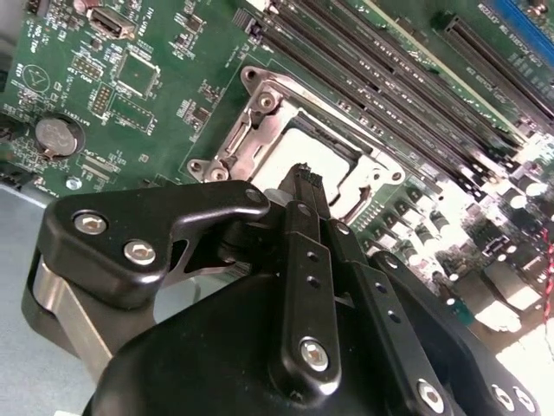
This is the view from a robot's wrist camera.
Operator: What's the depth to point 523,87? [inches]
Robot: I'd estimate 6.3 inches.
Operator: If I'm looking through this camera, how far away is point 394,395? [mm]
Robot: Roughly 67 millimeters.
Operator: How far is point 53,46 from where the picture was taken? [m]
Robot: It's about 0.155 meters away.
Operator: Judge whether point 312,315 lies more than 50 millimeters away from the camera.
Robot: Yes.
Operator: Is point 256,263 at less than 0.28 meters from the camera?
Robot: Yes.
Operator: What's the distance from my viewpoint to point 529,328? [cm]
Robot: That's 20.2 centimeters.
